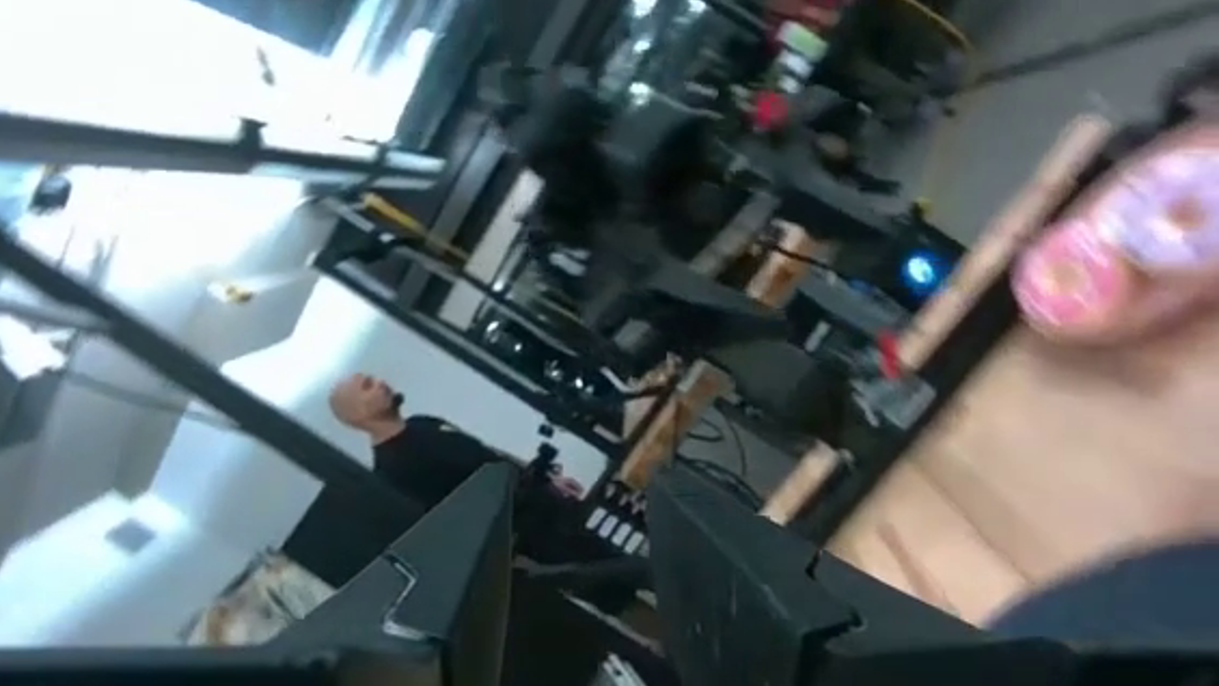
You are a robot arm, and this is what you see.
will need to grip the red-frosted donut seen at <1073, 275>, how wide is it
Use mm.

About 93 mm.

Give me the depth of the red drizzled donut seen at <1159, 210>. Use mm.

Approximately 497 mm.

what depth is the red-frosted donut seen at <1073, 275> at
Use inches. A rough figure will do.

Close to 22 in.

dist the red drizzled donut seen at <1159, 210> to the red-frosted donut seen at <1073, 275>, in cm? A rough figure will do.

It's about 7 cm.

